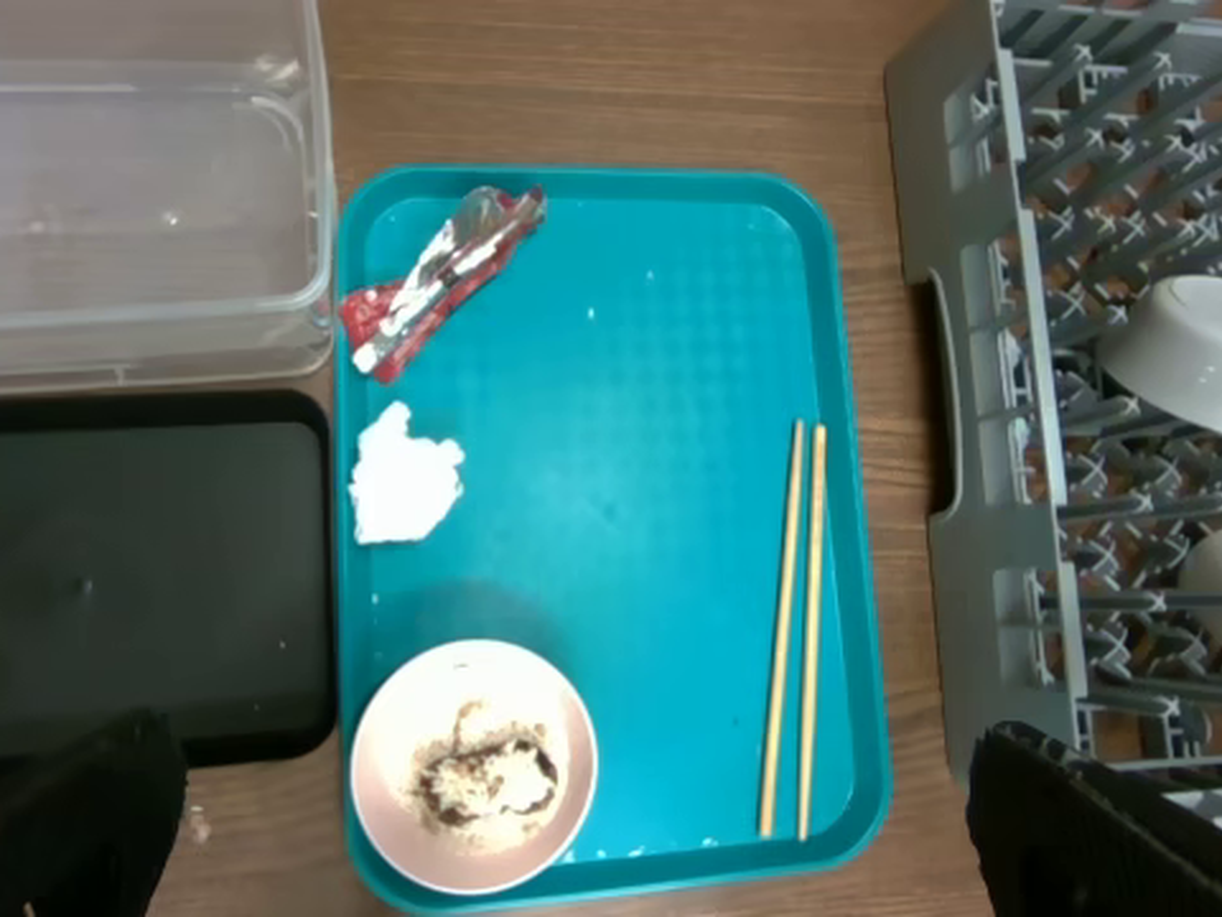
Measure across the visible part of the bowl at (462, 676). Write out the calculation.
Real span ~ 12.2 cm
Opposite edges: (350, 766), (596, 766)
Span in the image = 596 - 350 = 246 px
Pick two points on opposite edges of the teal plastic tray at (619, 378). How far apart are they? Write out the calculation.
Real span ~ 30.5 cm
Opposite edges: (337, 544), (863, 516)
Span in the image = sqrt((863 - 337)**2 + (544 - 516)**2) = 527 px
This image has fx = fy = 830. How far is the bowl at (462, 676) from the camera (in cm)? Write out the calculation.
Depth = focal length * real span / span in the image = 830 * 12.2 / 246 = 41.2 cm
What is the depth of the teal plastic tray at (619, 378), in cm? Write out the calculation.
Depth = focal length * real span / span in the image = 830 * 30.5 / 527 = 48.0 cm
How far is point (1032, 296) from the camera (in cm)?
43.5
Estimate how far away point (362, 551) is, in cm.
45.3
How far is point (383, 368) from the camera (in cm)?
46.5
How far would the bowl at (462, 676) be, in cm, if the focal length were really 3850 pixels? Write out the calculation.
Depth = focal length * real span / span in the image = 3850 * 12.2 / 246 = 190.9 cm
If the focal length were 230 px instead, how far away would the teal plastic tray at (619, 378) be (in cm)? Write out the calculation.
Depth = focal length * real span / span in the image = 230 * 30.5 / 527 = 13.3 cm
